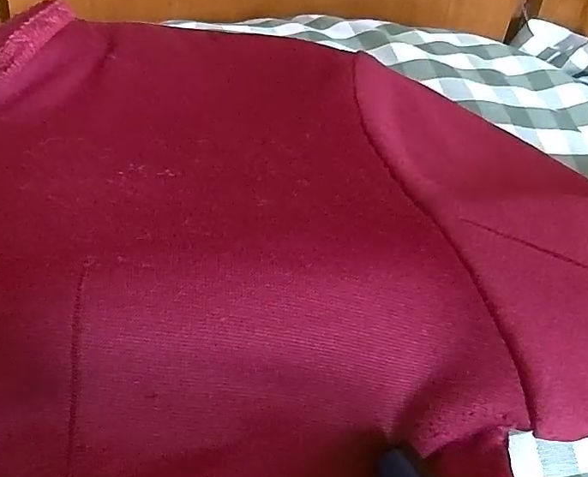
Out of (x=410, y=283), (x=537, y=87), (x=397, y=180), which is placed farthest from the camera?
(x=537, y=87)

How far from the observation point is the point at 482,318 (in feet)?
0.453

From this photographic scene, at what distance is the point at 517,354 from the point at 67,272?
0.120 meters

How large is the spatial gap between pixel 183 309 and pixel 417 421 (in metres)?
0.062

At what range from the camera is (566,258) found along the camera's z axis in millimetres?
159

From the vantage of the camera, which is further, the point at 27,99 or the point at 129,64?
the point at 129,64

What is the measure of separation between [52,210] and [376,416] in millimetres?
101

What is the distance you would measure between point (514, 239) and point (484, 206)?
0.56 inches

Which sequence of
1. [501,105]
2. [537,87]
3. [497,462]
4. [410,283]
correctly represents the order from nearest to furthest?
[497,462]
[410,283]
[501,105]
[537,87]

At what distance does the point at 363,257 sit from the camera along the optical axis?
141 millimetres

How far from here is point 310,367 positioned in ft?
0.394

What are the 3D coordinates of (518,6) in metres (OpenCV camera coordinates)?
(0.189, -0.188, 0.375)

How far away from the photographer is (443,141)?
18.9cm

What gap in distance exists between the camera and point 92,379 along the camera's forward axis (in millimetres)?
108

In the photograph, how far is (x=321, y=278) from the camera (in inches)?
5.26

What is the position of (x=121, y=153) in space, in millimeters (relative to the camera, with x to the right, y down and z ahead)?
(-52, -27, 157)

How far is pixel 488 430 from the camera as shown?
0.400 ft

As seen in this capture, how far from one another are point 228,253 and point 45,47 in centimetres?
12.6

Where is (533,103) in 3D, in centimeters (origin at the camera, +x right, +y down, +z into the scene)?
(13.2, -7.5, 26.2)

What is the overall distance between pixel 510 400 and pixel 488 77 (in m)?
0.199

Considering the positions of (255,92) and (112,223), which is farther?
(255,92)

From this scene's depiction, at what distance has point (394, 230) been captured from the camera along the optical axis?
151mm

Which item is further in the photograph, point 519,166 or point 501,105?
point 501,105
